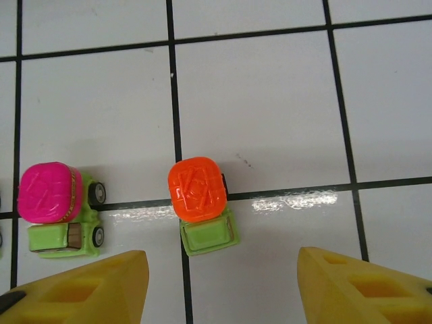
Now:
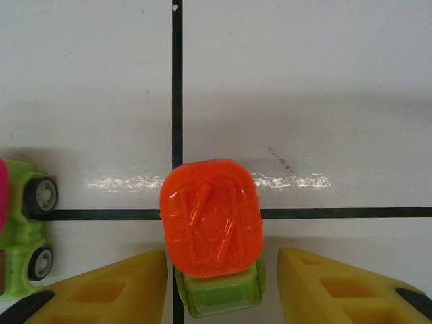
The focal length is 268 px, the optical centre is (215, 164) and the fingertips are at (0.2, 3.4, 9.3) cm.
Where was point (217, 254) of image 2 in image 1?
[199, 205]
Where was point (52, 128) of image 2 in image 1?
[101, 153]
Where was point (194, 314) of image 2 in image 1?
[192, 250]
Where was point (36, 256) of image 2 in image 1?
[95, 231]
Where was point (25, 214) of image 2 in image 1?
[89, 204]
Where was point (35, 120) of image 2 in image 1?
[90, 149]
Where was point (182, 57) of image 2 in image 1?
[178, 104]
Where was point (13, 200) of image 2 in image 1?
[83, 195]
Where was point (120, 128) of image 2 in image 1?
[142, 150]
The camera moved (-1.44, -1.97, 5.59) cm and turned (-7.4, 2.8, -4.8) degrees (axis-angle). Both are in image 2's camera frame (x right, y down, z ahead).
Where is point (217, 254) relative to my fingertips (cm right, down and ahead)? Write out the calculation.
In image 1: (199, 205)
Lens distortion: small
Without the rotation = (199, 205) rotated by (7.4, -2.8, 4.8) degrees = (184, 168)
Shift in y = 168 - 254 = -86 px
Pixels from centre = 168 - 164 = 4 px
Depth = (focal length * move down - pixels from centre * move ahead) / shift = (268 * (-1.97) - 4 * 5.59) / (-86) = (-527.96 - 22.36) / (-86) = -550.32 / (-86) = 6.4 cm
Right of the camera = (x - centre x) * depth / focal length = (217 - 215) * 6.4 / 268 = 0.0 cm
Down from the camera = (y - centre y) * depth / focal length = (254 - 164) * 6.4 / 268 = 2.1 cm
Offset = (right, down, depth) - fingertips = (0.0, 2.1, 6.4) - (0.2, 3.4, 9.3) = (-0.2, -1.3, -2.9) cm
Between the fingers? no
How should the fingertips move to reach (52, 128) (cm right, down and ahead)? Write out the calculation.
In image 1: (101, 153)
Lens distortion: small
Without the rotation = (101, 153) rotated by (7.4, -2.8, 4.8) degrees = (86, 107)
Shift in x = 86 - 52 = 34 px
Pixels from centre = 86 - 215 = -129 px
Depth = (focal length * move right - pixels from centre * move ahead) / shift = (268 * (-1.44) - (-129) * 5.59) / 34 = (-385.92 - (-721.11)) / 34 = 335.19 / 34 = 9.9 cm
Right of the camera = (x - centre x) * depth / focal length = (52 - 215) * 9.9 / 268 = -6.0 cm
Down from the camera = (y - centre y) * depth / focal length = (128 - 164) * 9.9 / 268 = -1.3 cm
Offset = (right, down, depth) - fingertips = (-6.0, -1.3, 9.9) - (0.2, 3.4, 9.3) = (-6.2, -4.7, 0.6) cm
Between the fingers? no
